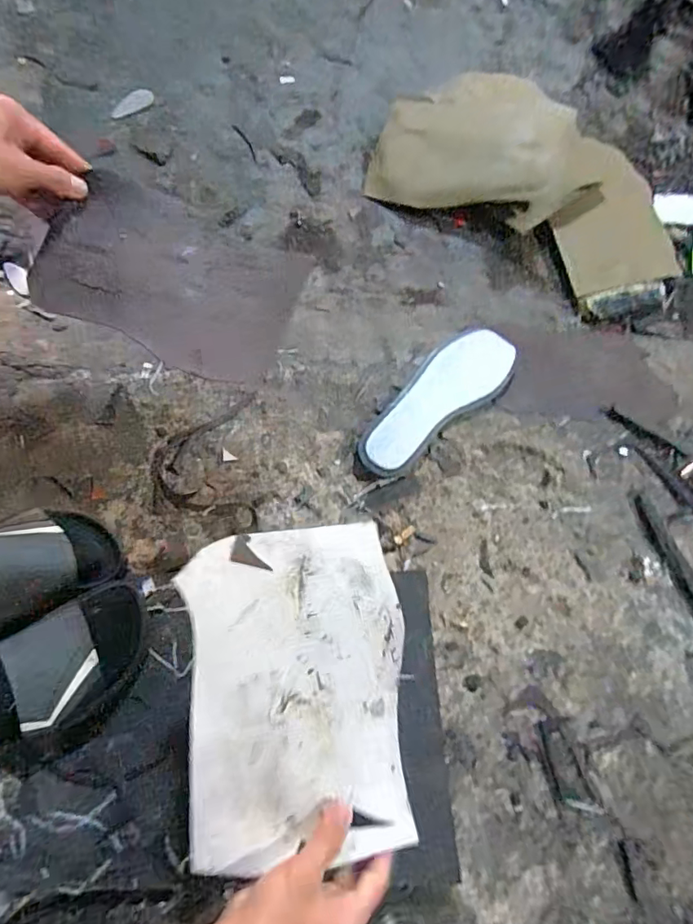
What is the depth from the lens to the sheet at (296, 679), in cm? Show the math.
Opposite edges: (311, 527), (334, 868)
Actual size across the line of sight ≈ 28.7 cm
Apparent size = √((334 - 311)² + (868 - 527)²) = 342 px
Focal length ≈ 500 px
Distance = focal length · actual size / apparent size = 500 · 28.7 / 342 = 42.0 cm
